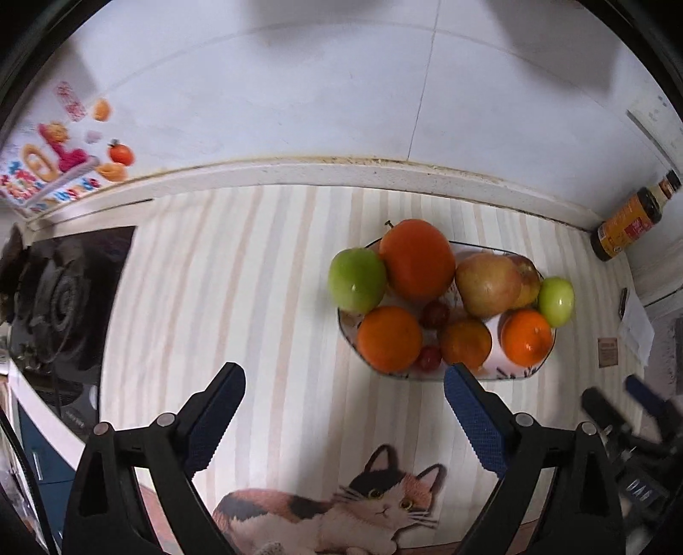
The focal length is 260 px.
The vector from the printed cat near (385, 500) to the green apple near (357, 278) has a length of 246 millimetres.
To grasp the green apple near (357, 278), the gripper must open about 53 millimetres.
